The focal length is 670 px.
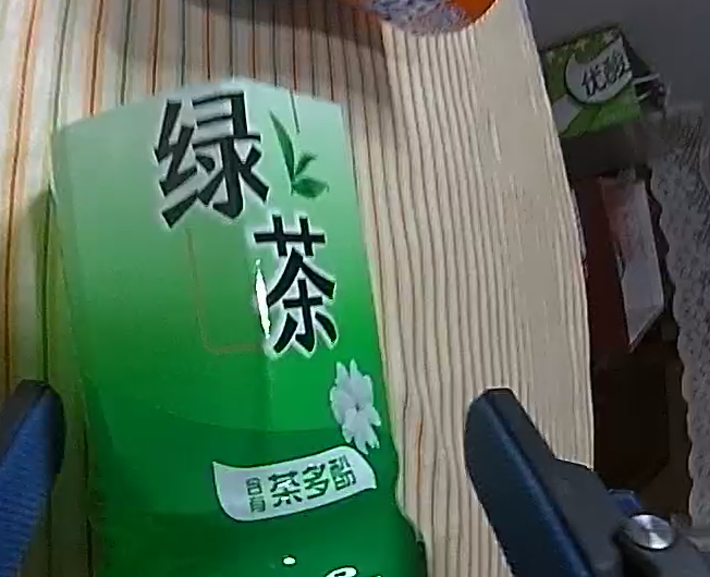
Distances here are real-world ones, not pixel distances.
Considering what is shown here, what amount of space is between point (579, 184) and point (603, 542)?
0.663 metres

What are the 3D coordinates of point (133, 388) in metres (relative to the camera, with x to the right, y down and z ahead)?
(-0.034, 0.016, 0.100)

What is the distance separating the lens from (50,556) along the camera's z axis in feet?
0.397

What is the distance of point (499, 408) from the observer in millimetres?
112

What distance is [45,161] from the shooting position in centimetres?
13.4

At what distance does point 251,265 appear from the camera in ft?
0.333

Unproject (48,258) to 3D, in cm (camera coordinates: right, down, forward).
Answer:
(-6.5, -0.6, 13.2)

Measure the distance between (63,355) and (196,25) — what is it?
0.102 meters

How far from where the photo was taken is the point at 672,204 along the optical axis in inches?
40.96

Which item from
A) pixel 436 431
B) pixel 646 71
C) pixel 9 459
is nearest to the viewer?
pixel 9 459

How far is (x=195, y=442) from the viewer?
0.322 feet

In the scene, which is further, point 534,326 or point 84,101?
point 534,326

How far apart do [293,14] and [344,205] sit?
0.124 metres

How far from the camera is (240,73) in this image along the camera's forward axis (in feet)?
0.619

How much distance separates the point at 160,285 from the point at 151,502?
0.034 m

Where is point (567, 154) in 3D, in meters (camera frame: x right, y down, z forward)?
(0.263, -0.158, 0.780)

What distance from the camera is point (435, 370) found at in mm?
251

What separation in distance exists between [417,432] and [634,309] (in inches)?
30.81

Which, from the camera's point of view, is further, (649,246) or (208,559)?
(649,246)

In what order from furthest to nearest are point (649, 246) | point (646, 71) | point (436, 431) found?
point (649, 246)
point (646, 71)
point (436, 431)

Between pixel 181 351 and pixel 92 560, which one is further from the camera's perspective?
pixel 92 560

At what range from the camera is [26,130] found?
13.0cm

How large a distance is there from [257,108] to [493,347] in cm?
20.9
